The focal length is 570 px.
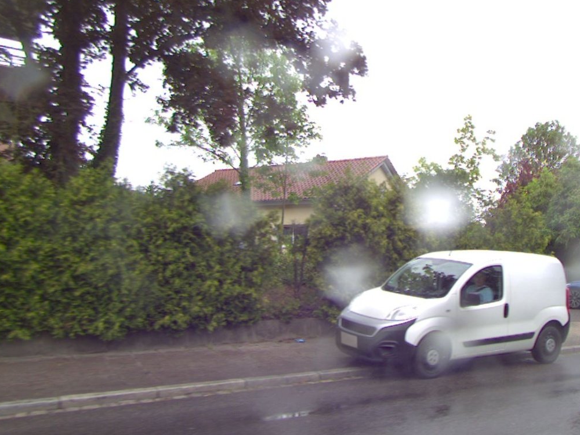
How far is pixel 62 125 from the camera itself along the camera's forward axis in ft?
32.3

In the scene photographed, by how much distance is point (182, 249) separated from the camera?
369 inches

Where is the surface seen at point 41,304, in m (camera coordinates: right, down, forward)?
(-3.58, 1.23, 8.58)

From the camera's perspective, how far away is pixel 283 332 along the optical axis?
10.4m

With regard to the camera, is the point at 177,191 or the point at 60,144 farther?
the point at 60,144

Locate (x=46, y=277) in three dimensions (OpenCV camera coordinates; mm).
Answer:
(-3486, 844, 8553)

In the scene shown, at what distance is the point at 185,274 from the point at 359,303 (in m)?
2.97

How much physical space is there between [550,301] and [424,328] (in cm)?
254

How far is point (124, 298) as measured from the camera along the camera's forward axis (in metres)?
8.98

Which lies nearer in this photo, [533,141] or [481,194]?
[481,194]

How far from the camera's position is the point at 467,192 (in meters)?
13.7

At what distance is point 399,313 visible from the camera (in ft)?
25.6

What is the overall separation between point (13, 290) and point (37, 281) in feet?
1.05

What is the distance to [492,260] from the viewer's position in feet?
27.8

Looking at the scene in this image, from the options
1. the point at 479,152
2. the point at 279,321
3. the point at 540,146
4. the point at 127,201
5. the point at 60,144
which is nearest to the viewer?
the point at 127,201

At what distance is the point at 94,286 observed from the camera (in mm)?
8795

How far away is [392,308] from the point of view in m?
7.93

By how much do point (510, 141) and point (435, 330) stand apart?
198 ft

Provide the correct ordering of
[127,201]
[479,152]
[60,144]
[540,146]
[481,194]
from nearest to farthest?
[127,201], [60,144], [481,194], [479,152], [540,146]

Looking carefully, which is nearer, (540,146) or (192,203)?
(192,203)

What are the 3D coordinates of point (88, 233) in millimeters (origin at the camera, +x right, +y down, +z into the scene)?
(-2977, 245, 8826)

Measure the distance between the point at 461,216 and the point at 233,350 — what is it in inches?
262

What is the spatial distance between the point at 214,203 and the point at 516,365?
5.44m
